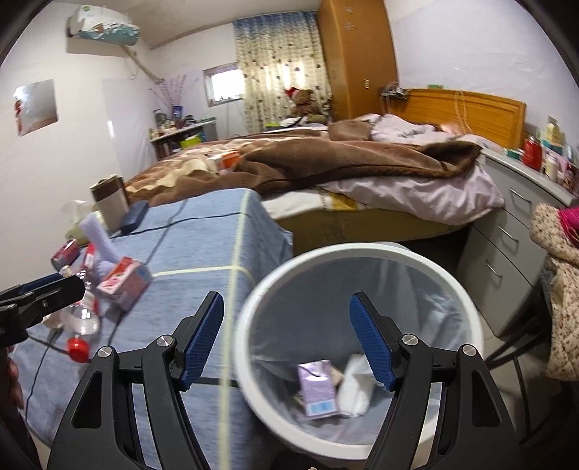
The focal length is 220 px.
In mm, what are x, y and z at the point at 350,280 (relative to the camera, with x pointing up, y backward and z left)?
(-52, -275, -86)

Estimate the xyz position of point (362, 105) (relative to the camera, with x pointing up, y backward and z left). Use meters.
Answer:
(1.210, -1.643, -0.709)

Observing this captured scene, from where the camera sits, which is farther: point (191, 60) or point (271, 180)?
point (191, 60)

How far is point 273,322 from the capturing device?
0.765 ft

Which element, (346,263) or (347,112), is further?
(347,112)

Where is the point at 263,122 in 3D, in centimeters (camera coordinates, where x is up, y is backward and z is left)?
(140.4, -239.4, 23.9)

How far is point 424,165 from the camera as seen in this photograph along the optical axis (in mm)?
599

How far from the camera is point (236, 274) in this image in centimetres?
26.8

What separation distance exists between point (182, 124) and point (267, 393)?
277.4cm

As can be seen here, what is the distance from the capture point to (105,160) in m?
1.389

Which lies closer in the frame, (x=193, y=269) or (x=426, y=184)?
(x=193, y=269)

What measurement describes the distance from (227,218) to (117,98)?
2251 millimetres

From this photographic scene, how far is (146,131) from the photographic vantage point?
1.955 m

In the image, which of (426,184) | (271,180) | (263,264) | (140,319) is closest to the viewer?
(140,319)

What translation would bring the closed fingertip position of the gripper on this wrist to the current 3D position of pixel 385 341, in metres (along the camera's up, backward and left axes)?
(-0.002, 0.057, -0.038)

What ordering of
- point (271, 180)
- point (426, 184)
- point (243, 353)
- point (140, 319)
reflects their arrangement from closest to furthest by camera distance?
point (243, 353), point (140, 319), point (426, 184), point (271, 180)

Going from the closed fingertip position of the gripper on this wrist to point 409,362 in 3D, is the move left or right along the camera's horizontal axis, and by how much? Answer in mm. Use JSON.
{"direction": "right", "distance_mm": 43}

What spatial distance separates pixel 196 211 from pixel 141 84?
8.515ft

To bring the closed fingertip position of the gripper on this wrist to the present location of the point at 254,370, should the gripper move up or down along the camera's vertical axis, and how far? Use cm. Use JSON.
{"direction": "down", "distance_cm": 7.4}

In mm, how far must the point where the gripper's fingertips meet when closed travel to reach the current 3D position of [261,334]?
102

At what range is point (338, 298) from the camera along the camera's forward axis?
0.280 metres

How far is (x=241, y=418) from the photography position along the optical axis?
130 mm

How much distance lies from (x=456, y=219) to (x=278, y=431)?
28.66 inches

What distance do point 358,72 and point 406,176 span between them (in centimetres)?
158.6

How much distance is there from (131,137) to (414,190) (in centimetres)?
244.8

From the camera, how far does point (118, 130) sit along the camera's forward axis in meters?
1.492

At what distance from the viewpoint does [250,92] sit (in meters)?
2.172
